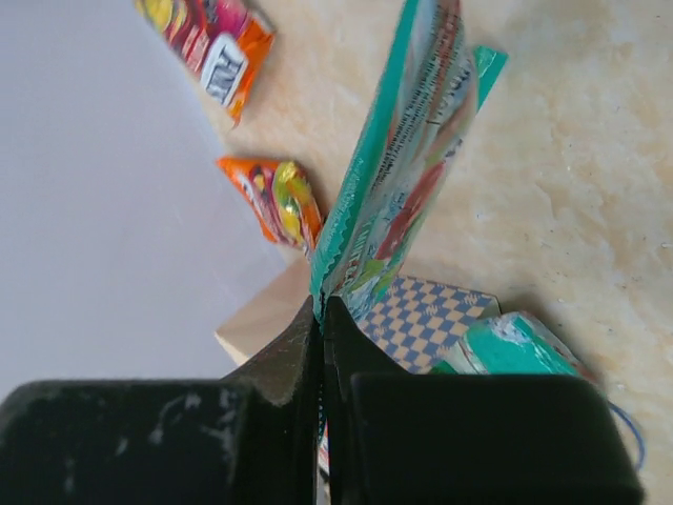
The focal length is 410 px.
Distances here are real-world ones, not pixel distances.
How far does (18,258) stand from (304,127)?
1.047 feet

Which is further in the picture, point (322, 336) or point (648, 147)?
point (648, 147)

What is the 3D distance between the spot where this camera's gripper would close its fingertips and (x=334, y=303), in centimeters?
1.4

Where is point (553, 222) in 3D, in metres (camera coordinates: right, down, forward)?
(0.133, -0.020, 0.250)

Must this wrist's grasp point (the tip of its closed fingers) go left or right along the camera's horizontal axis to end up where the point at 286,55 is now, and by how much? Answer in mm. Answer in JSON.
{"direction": "left", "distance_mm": 38}

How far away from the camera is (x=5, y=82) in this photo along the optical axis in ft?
1.252

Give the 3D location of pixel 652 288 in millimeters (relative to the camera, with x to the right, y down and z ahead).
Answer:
(180, 20, 231)

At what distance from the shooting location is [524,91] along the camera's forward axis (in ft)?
0.706

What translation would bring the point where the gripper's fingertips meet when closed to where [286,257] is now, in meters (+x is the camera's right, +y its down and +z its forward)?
(-0.071, -0.016, 0.445)

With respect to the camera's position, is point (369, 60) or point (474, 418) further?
point (369, 60)

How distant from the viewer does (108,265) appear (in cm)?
46.6

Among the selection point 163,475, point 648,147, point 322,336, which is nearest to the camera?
point 163,475

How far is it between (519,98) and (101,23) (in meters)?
0.434

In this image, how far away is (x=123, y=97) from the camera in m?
0.450

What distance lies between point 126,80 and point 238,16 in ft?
0.719

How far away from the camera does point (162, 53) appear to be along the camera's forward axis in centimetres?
46.8

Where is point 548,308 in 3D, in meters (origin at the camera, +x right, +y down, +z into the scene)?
(0.153, 0.040, 0.296)

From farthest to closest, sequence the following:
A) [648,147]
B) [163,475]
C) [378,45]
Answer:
[378,45] > [648,147] > [163,475]

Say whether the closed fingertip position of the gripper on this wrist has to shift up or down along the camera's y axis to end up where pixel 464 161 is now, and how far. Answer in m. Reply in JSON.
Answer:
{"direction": "up", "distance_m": 0.082}

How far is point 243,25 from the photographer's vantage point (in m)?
0.304

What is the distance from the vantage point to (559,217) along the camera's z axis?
245mm

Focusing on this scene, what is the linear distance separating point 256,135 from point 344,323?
359 mm

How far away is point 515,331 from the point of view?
0.280 m

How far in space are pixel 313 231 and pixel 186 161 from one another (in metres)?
0.215

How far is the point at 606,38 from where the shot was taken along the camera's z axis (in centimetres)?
17.8

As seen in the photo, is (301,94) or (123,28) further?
(123,28)

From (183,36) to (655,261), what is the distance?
1.250 ft
